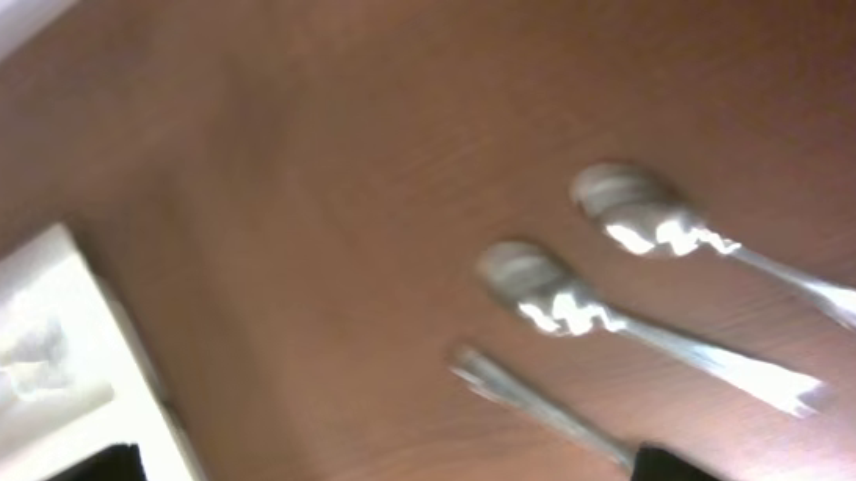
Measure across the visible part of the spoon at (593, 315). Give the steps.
Actual span ≈ 19.4 cm
Opposite edges: (478, 261), (805, 416)
Span in pixels = sqrt((805 - 478)^2 + (416 - 261)^2) = 362 px
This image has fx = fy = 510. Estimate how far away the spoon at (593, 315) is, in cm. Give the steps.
Distance = focal length * actual span / span in pixels = 510 * 19.4 / 362 = 27.3 cm
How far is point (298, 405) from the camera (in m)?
0.343
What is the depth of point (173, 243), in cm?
36.2
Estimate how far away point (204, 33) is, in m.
0.349
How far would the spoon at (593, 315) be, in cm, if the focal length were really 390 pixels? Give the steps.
Distance = focal length * actual span / span in pixels = 390 * 19.4 / 362 = 20.9 cm
